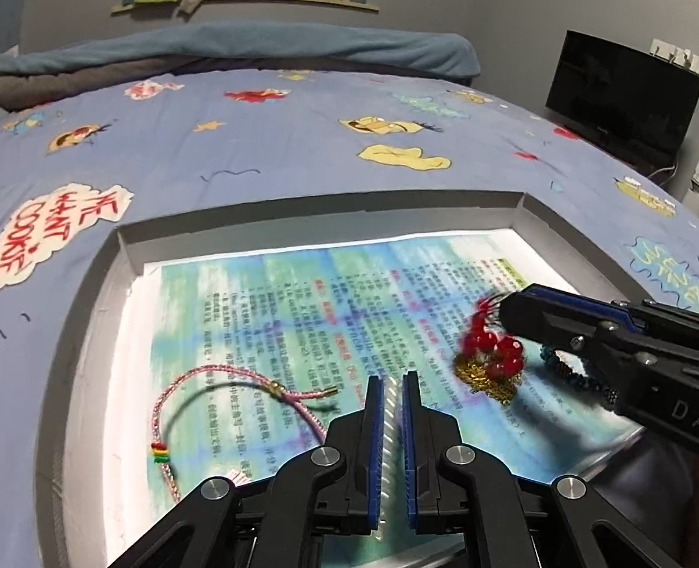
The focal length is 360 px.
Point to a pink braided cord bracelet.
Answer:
[210, 397]

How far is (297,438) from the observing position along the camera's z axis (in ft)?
0.417

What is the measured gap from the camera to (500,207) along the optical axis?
0.252m

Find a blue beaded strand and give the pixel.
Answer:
[567, 372]

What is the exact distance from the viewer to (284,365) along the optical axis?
15.4cm

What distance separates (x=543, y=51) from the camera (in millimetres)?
1445

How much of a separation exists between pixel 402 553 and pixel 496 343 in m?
0.102

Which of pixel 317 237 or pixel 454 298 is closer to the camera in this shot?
pixel 454 298

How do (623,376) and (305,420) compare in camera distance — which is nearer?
(623,376)

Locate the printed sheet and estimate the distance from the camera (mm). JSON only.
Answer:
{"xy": [280, 310], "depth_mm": 181}

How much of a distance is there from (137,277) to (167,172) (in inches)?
6.53

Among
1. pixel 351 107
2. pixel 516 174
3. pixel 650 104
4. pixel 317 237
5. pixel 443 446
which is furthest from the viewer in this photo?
pixel 650 104

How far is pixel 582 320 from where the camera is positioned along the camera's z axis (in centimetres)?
11.5

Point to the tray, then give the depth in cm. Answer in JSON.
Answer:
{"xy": [105, 287], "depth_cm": 15.8}

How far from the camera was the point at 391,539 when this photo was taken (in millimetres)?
96

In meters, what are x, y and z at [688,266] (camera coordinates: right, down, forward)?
(0.393, -0.027, 0.278)

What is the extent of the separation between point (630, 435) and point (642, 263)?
0.227 meters

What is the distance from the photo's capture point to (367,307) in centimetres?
18.8

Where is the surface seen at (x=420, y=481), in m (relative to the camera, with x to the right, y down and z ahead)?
(0.015, 0.043, 0.069)

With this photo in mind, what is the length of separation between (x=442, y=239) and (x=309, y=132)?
0.264m

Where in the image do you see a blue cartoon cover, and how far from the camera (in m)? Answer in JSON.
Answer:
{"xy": [291, 148], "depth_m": 0.368}

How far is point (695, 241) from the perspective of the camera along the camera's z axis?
0.345 metres
